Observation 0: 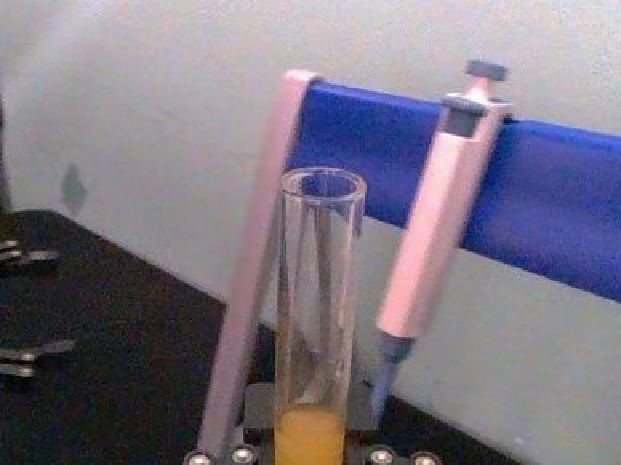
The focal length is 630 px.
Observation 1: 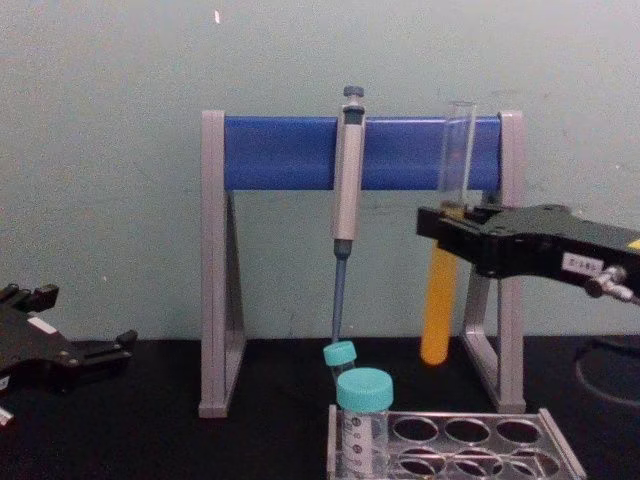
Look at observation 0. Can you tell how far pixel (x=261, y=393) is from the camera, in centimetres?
15.2 centimetres

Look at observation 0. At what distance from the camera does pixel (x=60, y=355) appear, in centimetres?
37.1 centimetres

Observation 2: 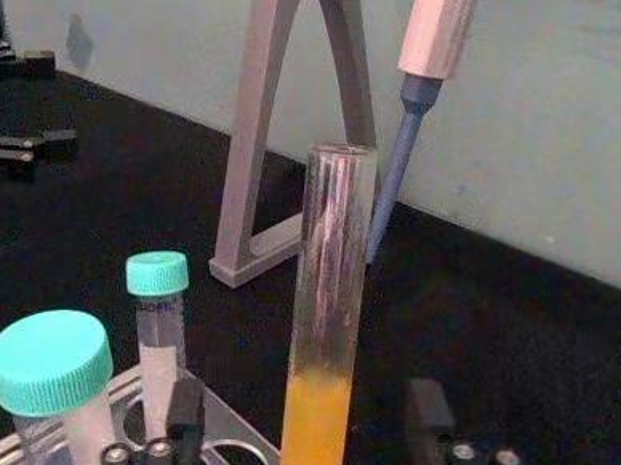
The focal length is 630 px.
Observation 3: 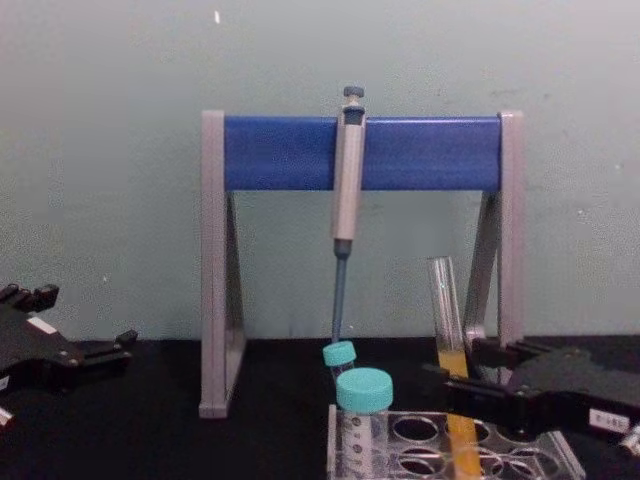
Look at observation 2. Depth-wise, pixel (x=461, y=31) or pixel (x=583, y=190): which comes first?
pixel (x=461, y=31)

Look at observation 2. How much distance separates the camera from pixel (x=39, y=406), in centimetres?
17.1 centimetres

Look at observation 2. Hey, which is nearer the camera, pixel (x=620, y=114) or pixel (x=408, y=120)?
pixel (x=408, y=120)

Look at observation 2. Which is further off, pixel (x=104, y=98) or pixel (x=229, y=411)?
pixel (x=104, y=98)

